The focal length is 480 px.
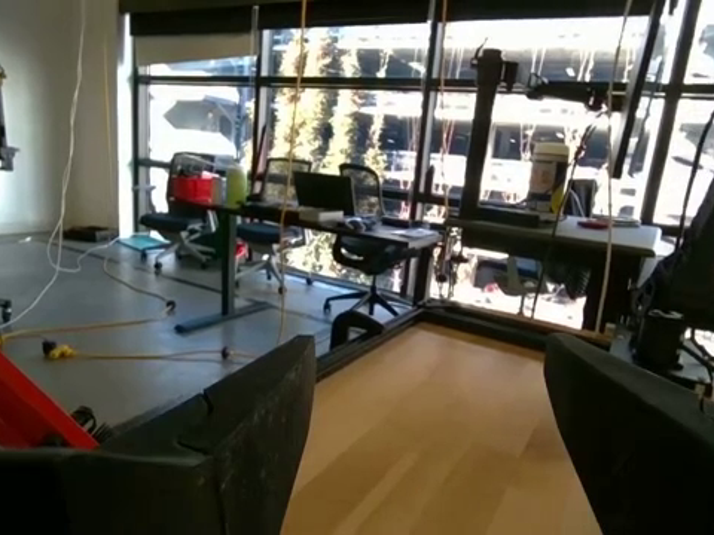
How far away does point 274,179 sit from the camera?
2842mm

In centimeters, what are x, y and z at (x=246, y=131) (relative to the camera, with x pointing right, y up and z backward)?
(-81.0, 100.0, -358.2)

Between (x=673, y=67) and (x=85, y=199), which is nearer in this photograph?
(x=673, y=67)

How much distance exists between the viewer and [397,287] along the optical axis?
10.207 ft

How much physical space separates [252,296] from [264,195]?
99.3 centimetres

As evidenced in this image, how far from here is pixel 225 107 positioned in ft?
11.916

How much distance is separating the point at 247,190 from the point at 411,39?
1405mm

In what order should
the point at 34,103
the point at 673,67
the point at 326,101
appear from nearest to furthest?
1. the point at 673,67
2. the point at 326,101
3. the point at 34,103

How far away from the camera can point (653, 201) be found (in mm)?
2363

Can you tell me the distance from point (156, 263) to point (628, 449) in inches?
164.37

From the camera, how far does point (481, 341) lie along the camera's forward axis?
0.767m

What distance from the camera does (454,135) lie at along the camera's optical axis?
9.465 feet

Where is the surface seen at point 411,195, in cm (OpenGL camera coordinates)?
(34.9, 46.0, -307.3)

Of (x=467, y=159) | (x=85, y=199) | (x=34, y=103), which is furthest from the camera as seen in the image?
(x=85, y=199)

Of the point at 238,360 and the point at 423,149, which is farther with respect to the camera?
the point at 423,149

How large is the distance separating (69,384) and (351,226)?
4.529 feet

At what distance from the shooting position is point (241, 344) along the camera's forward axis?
263.7 centimetres

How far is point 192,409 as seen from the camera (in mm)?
71

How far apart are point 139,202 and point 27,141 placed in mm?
862

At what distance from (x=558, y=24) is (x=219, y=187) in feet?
6.462

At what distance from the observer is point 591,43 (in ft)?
7.985

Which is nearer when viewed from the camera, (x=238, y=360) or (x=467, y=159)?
(x=467, y=159)

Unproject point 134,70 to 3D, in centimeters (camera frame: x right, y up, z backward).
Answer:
(-177.6, 157.8, -392.5)
